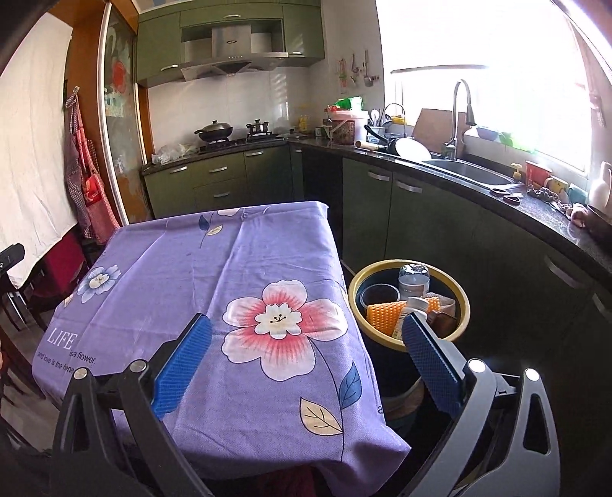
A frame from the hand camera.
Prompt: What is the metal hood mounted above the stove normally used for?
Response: Extracting cooking smoke and fumes

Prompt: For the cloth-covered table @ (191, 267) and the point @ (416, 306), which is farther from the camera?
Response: the cloth-covered table

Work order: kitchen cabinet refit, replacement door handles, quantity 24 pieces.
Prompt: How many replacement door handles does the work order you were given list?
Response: 24 pieces

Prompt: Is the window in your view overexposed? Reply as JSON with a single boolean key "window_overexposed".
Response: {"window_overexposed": true}

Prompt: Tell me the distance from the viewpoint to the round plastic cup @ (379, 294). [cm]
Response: 45.1 cm

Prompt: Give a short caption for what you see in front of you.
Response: Kitchen with a purple floral tablecloth

